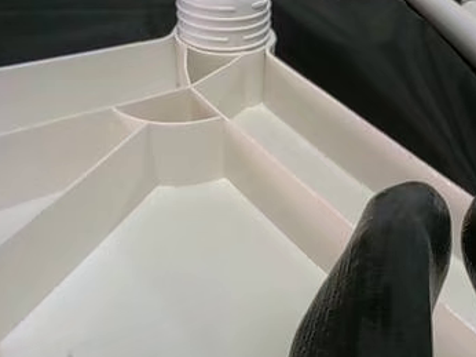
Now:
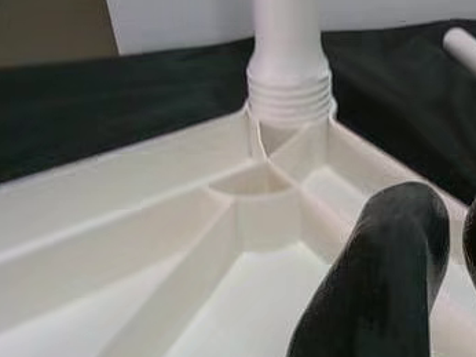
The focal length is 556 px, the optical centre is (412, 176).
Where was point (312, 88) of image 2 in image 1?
[248, 15]
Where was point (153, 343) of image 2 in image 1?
[38, 274]
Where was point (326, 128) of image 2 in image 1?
[263, 62]
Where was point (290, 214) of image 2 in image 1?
[214, 146]
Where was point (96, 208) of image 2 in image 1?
out of view
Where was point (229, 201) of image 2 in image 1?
[141, 126]
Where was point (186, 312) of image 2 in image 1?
[83, 243]
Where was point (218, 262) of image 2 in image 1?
[125, 192]
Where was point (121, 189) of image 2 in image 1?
[21, 108]
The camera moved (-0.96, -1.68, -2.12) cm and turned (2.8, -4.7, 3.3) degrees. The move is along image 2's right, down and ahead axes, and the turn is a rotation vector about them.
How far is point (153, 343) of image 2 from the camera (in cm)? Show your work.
In image 1: (38, 274)
Lens distortion: too large to triangulate
Depth ≈ 23.5 cm
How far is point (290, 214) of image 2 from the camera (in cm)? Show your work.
In image 1: (214, 146)
Lens distortion: small
Without the rotation = (214, 146) rotated by (-2.8, 4.7, -3.3) degrees = (264, 183)
Shift in y = 183 - 214 = -31 px
Pixels from centre = 183 - 176 = 7 px
Depth = (focal length × move down - pixels from centre × move ahead) / shift = (556 × (-1.68) - 7 × (-2.12)) / (-31) = (-934.08 - (-14.84)) / (-31) = -919.24 / (-31) = 29.7 cm
